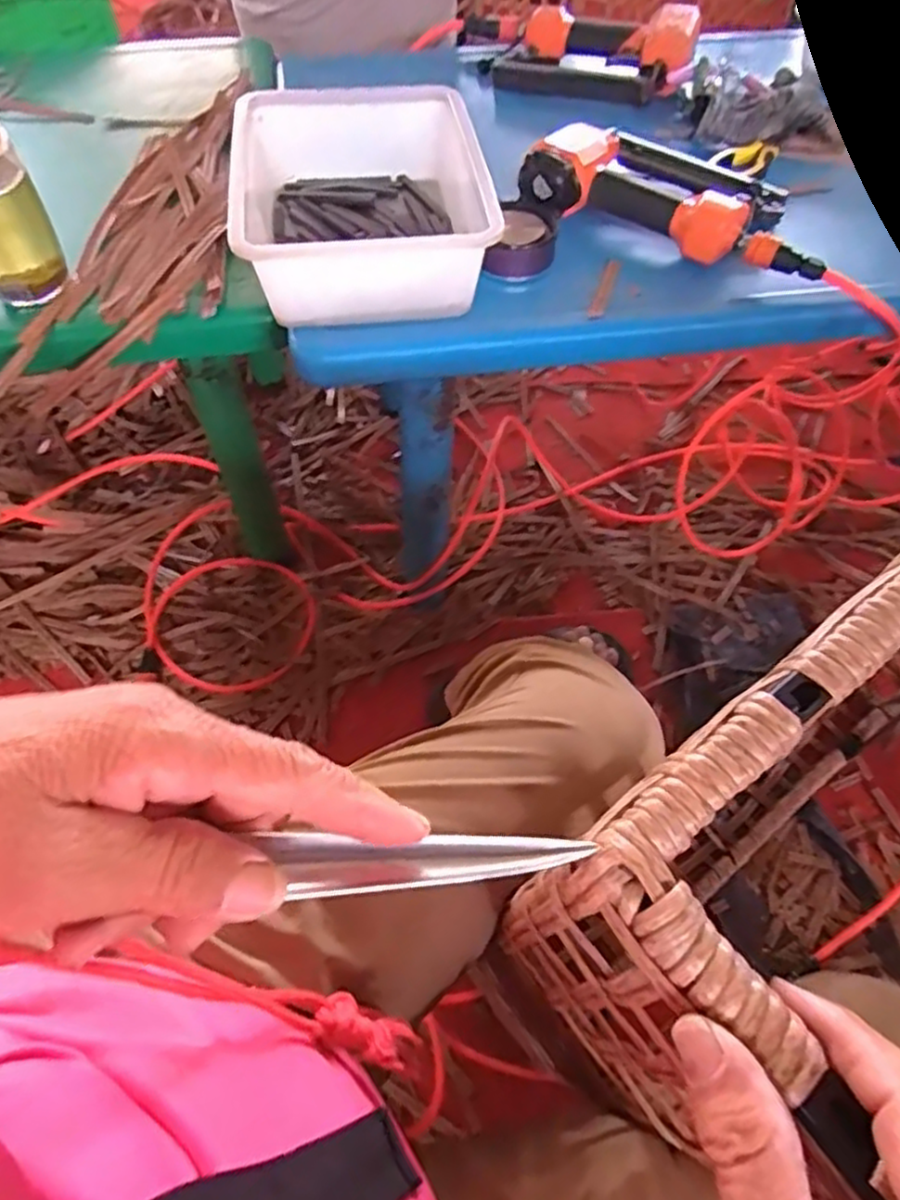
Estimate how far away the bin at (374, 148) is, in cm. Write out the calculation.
Opposite edges: (227, 206), (501, 208)
Real span across the line of sight ≈ 24.9 cm
Apparent span = sqrt((501 - 227)^2 + (208 - 206)^2) = 274 px
Focal length ≈ 700 px
Distance from the camera = focal length * real span / apparent span = 700 * 24.9 / 274 = 63.6 cm
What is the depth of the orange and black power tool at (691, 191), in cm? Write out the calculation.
Opposite edges: (520, 168), (828, 271)
Real span across the line of sight ≈ 30.8 cm
Apparent span = sqrt((828 - 520)^2 + (271 - 168)^2) = 325 px
Distance from the camera = focal length * real span / apparent span = 700 * 30.8 / 325 = 66.3 cm
